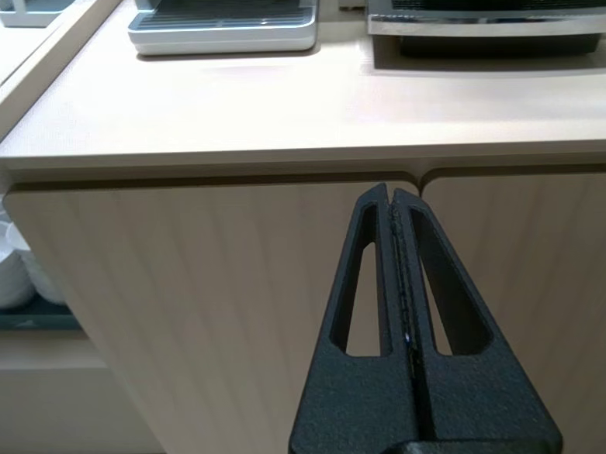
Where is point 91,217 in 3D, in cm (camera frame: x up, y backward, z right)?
(1.0, -51.1, -20.6)

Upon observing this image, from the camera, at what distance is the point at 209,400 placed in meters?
0.768

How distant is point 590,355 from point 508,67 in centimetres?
41.3

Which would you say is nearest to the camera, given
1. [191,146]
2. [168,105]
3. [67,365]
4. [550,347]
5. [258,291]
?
[191,146]

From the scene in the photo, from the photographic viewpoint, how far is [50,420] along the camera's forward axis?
1.043 meters

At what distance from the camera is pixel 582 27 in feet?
1.610

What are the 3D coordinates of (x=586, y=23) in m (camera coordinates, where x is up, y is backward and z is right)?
(0.209, -0.488, 0.290)

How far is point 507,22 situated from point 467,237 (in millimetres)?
223

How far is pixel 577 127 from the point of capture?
443 mm

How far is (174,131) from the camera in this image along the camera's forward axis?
0.484 metres

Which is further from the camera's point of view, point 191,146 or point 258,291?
point 258,291

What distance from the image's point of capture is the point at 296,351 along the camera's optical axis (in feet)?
2.198

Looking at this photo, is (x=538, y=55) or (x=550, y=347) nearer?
(x=538, y=55)

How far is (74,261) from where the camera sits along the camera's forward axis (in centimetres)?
55.7

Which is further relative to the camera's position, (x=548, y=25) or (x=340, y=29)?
(x=340, y=29)

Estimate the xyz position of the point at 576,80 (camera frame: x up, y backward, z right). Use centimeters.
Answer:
(15.5, -50.3, 28.7)

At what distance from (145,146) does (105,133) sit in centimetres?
4.9

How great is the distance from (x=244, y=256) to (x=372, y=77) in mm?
236

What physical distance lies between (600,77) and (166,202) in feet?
1.525

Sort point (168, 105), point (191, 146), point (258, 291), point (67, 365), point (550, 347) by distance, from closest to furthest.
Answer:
point (191, 146) < point (168, 105) < point (258, 291) < point (550, 347) < point (67, 365)

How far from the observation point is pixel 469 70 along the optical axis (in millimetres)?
535

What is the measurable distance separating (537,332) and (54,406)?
0.881m

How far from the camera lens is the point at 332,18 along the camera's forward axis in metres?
0.664
